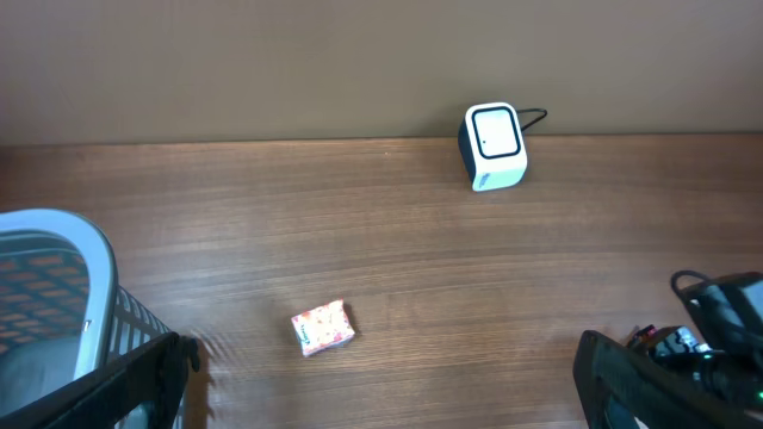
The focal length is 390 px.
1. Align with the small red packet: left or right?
From what I can see, left.
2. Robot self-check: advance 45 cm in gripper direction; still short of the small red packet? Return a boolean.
False
